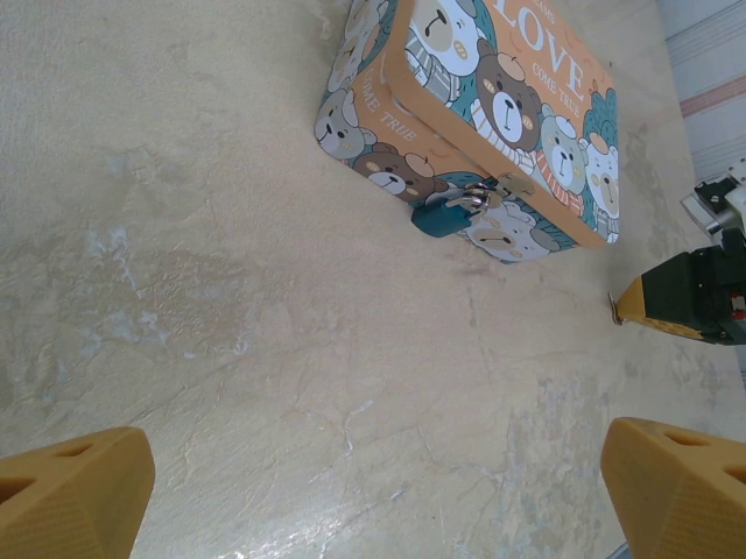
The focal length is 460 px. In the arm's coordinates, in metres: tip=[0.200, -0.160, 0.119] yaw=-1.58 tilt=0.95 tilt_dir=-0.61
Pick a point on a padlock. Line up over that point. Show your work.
Padlock: pixel (449, 213)
Going straight down, the gripper lands at: (199, 424)
Gap right in the image ≈ 0.117 m
Gap up in the image ≈ 0.110 m
Image right, in the arm's axes = (cos(yaw), sin(yaw)) = (cos(-1.58), sin(-1.58)) = (-0.009, -1.000)
Image up, in the arm's axes = (-sin(yaw), cos(yaw)) = (1.000, -0.009)
Move = gap right × image right + gap up × image up = 0.117 × (-0.009, -1.000) + 0.110 × (1.000, -0.009) = (0.109, -0.118) m
Goal = tip + move = (0.200, -0.160) + (0.109, -0.118) = (0.309, -0.278) m
Length of the move = √(0.109² + (-0.118)²) = 0.161 m
Lined up before moving (within 0.02 m)? 0.161 ≥ 0.02, so no
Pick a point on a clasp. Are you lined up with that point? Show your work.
Clasp: pixel (495, 192)
Going straight down, the gripper lands at: (199, 424)
Gap right in the image ≈ 0.120 m
Gap up in the image ≈ 0.113 m
Image right, in the arm's axes = (cos(yaw), sin(yaw)) = (cos(-1.58), sin(-1.58)) = (-0.009, -1.000)
Image up, in the arm's axes = (-sin(yaw), cos(yaw)) = (1.000, -0.009)
Move = gap right × image right + gap up × image up = 0.120 × (-0.009, -1.000) + 0.113 × (1.000, -0.009) = (0.112, -0.121) m
Goal = tip + move = (0.200, -0.160) + (0.112, -0.121) = (0.312, -0.281) m
Length of the move = √(0.112² + (-0.121)²) = 0.165 m
Lined up (within 0.02 m)? 0.165 ≥ 0.02, so no
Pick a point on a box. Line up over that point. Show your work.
Box: pixel (490, 117)
Going straight down, the gripper lands at: (199, 424)
Gap right in the image ≈ 0.089 m
Gap up in the image ≈ 0.132 m
Image right, in the arm's axes = (cos(yaw), sin(yaw)) = (cos(-1.58), sin(-1.58)) = (-0.009, -1.000)
Image up, in the arm's axes = (-sin(yaw), cos(yaw)) = (1.000, -0.009)
Move = gap right × image right + gap up × image up = 0.089 × (-0.009, -1.000) + 0.132 × (1.000, -0.009) = (0.131, -0.090) m
Goal = tip + move = (0.200, -0.160) + (0.131, -0.090) = (0.331, -0.250) m
Length of the move = √(0.131² + (-0.090)²) = 0.159 m
Lined up before moving (within 0.02 m)? 0.159 ≥ 0.02, so no
